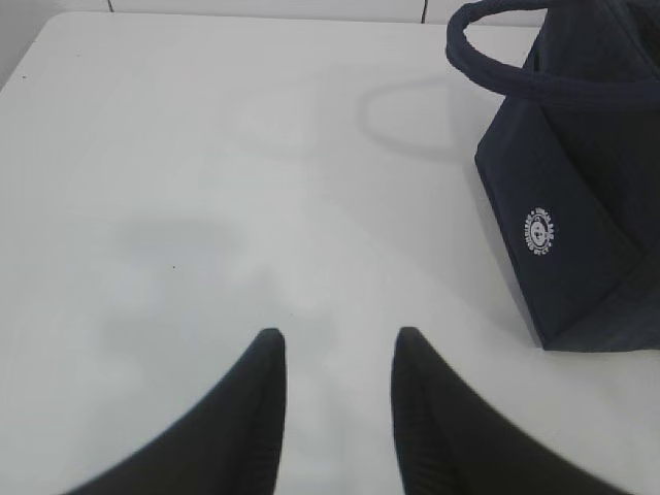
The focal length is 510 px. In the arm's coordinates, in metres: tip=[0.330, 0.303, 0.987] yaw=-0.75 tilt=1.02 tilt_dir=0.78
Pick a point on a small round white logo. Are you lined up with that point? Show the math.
Small round white logo: pixel (541, 232)
Where the gripper would land if it went straight down: (312, 492)
Offset right in the image ≈ 0.118 m
Offset up in the image ≈ 0.120 m
Image right, in the arm's axes = (cos(yaw), sin(yaw)) = (cos(-0.75), sin(-0.75)) = (0.732, -0.682)
Image up, in the arm's axes = (-sin(yaw), cos(yaw)) = (0.682, 0.732)
Move = offset right × image right + offset up × image up = 0.118 × (0.732, -0.682) + 0.120 × (0.682, 0.732) = (0.168, 0.007) m
New position = tip + move = (0.330, 0.303) + (0.168, 0.007) = (0.498, 0.310) m
Length of the move = √(0.168² + 0.007²) = 0.168 m
Lined up (within 0.02 m)? 0.168 ≥ 0.02, so no
